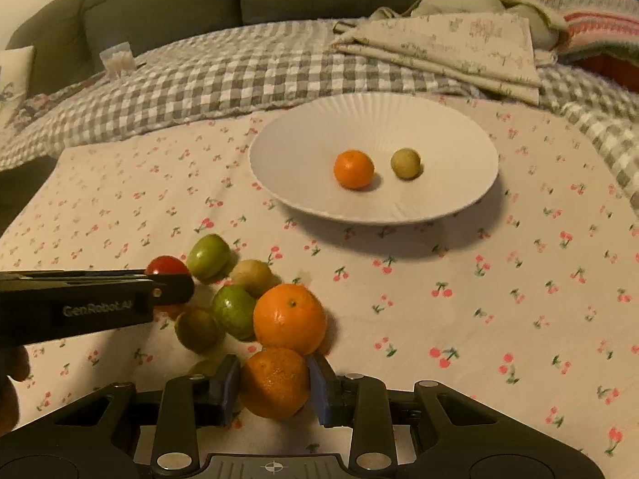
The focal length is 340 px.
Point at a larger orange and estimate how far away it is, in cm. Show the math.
Pixel: (289, 319)
Endpoints: (254, 309), (327, 326)
Apparent size = √((327 - 254)² + (326 - 309)²) = 75 px
Physical size ≈ 4.2 cm
Depth = focal length · physical size / apparent size = 340 · 4.2 / 75 = 19.0 cm
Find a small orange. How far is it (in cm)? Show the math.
Pixel: (274, 382)
Endpoints: (272, 419), (278, 347)
Apparent size = √((278 - 272)² + (419 - 347)²) = 72 px
Physical size ≈ 2.9 cm
Depth = focal length · physical size / apparent size = 340 · 2.9 / 72 = 13.7 cm
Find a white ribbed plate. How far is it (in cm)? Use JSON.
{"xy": [447, 148], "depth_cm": 26.3}
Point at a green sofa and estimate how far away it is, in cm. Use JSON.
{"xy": [164, 14], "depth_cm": 75.2}
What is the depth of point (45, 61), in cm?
86.4
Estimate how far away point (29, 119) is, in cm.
71.8
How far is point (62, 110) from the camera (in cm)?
53.5
